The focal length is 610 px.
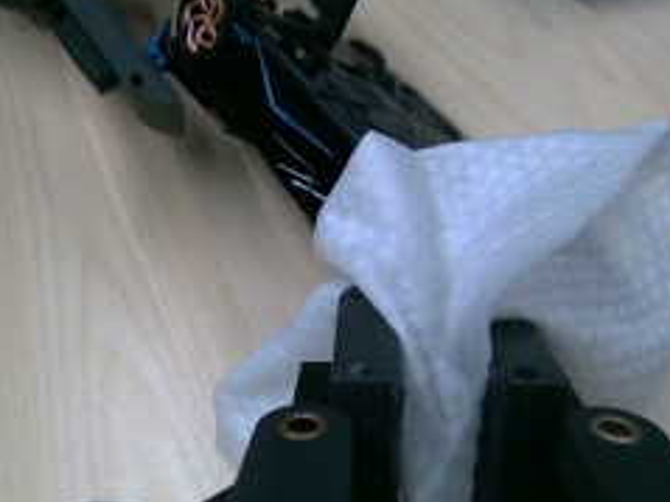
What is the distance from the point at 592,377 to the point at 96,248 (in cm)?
15.8

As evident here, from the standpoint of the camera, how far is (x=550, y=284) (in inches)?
3.59

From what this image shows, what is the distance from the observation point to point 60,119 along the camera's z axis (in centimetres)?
24.0

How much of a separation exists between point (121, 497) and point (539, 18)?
0.735 feet

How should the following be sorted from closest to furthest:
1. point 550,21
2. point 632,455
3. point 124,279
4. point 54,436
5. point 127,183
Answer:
point 632,455 < point 54,436 < point 124,279 < point 127,183 < point 550,21

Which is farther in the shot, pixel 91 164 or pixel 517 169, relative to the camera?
pixel 91 164

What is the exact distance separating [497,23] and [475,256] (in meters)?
0.18

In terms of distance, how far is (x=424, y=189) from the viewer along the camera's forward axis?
0.10 metres

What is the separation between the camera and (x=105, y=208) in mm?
208

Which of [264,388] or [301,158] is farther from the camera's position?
[301,158]

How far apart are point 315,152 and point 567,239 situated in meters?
0.10

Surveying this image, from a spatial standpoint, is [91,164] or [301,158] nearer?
[301,158]

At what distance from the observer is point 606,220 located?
0.10 m

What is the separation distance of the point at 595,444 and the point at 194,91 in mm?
157

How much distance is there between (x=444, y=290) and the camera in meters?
0.09

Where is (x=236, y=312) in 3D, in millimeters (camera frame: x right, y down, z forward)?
(-28, 18, 177)

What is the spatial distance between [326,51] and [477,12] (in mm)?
98

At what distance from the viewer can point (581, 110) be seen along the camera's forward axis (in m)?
0.21

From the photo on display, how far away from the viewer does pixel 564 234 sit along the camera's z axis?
0.291 feet

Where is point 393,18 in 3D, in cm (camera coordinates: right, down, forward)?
(2.4, -9.5, 25.4)

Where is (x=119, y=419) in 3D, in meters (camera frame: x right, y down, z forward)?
(-0.057, 0.045, 0.161)

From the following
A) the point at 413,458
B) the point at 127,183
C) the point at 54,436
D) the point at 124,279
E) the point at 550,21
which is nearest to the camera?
the point at 413,458

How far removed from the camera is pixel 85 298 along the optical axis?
0.19 m
